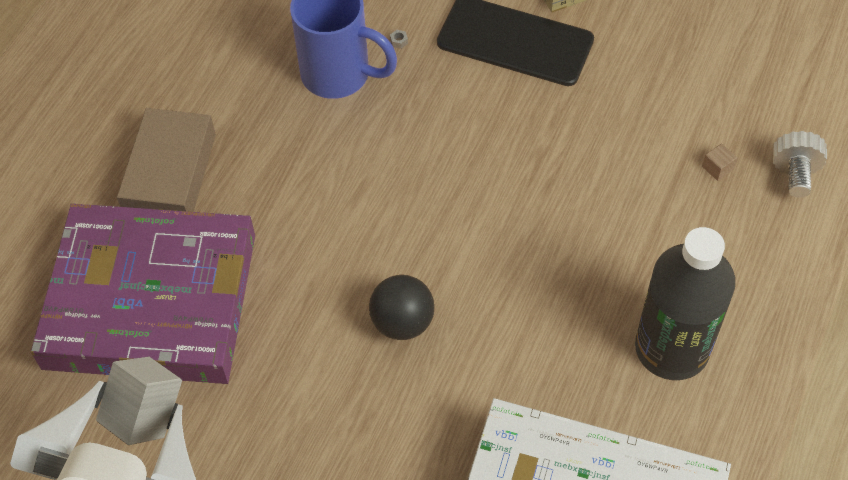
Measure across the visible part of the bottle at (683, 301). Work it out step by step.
Actual span ≈ 6.2 cm
Edges: (648, 290), (724, 316)
Span in pixels = √((724 − 648)² + (316 − 290)²) = 80 px
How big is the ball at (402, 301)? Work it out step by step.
Actual span ≈ 5.4 cm
Edges: (402, 275), (402, 339)
Span in pixels = 339 − 275 = 64 px
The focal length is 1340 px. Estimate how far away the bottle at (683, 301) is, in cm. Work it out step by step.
Depth = focal length × actual span ÷ span in pixels = 1340 × 6.2 ÷ 80 = 103.8 cm
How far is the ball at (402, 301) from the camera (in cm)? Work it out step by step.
Depth = focal length × actual span ÷ span in pixels = 1340 × 5.4 ÷ 64 = 113.1 cm
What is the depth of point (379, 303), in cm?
113.8
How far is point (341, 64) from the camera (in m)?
1.27
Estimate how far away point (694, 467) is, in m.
1.05
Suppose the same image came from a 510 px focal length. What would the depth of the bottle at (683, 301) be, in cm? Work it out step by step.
Depth = focal length × actual span ÷ span in pixels = 510 × 6.2 ÷ 80 = 39.5 cm
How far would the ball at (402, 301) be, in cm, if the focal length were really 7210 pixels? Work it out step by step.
Depth = focal length × actual span ÷ span in pixels = 7210 × 5.4 ÷ 64 = 608.3 cm
